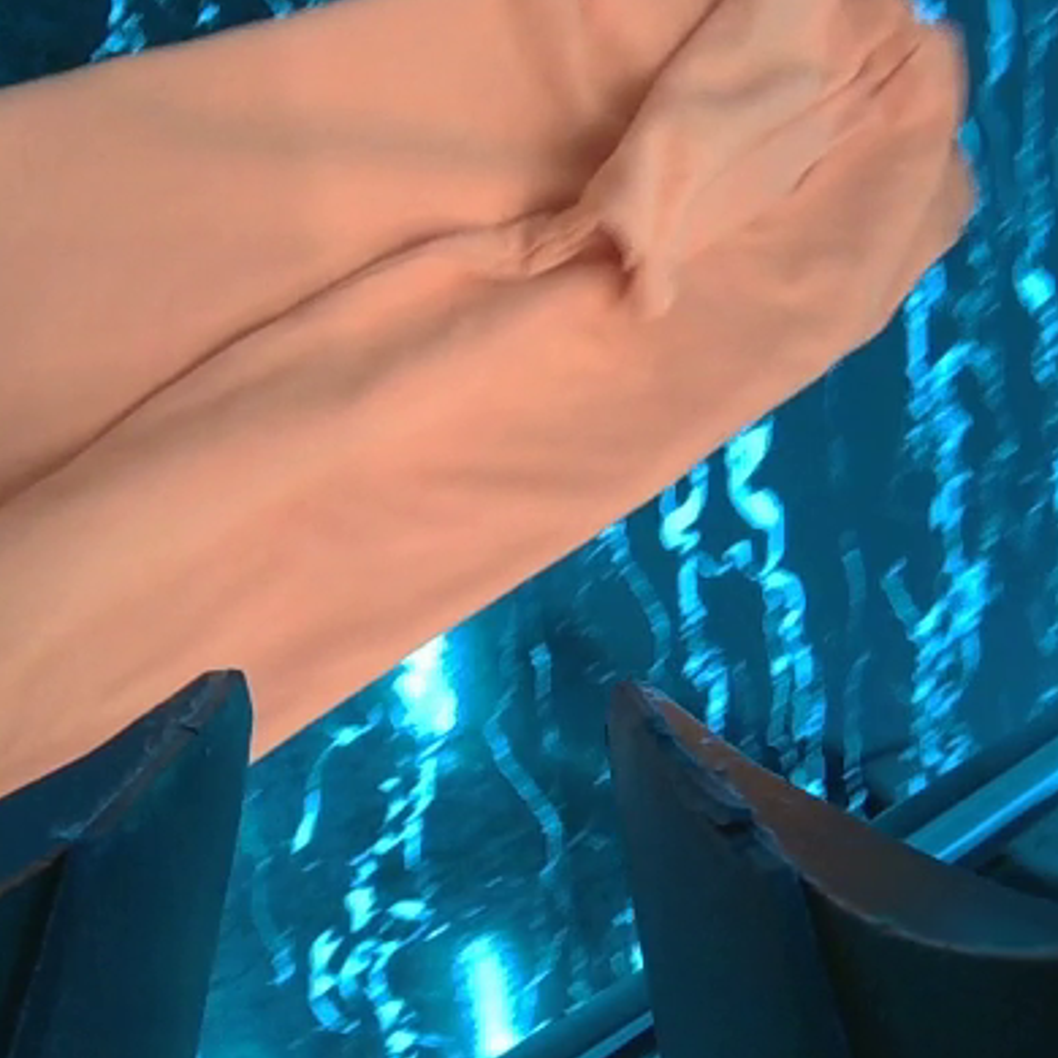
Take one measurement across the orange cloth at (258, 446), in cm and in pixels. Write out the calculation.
Physical span ≈ 18.9 cm
Endpoints: (147, 55), (331, 702)
Apparent span = √((331 - 147)² + (702 - 55)²) = 673 px
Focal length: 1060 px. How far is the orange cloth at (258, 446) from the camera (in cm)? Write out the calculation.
Depth = focal length · physical span / apparent span = 1060 · 18.9 / 673 = 29.8 cm
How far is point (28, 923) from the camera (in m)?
0.07
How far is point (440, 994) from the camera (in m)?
0.38
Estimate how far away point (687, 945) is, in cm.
10.4
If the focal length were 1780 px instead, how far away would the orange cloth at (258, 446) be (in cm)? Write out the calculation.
Depth = focal length · physical span / apparent span = 1780 · 18.9 / 673 = 50.0 cm
